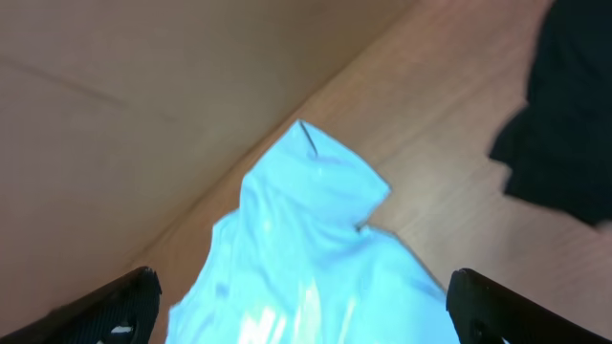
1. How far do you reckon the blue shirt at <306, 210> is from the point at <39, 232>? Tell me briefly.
Looks like 39.1 centimeters.
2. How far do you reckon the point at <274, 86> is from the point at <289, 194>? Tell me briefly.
Looks like 17.8 centimeters.
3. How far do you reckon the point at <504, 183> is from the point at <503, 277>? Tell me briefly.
Looks like 11.4 centimeters.
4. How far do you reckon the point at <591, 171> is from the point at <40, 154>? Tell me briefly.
Looks like 61.8 centimeters.
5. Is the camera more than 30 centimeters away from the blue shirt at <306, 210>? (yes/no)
yes
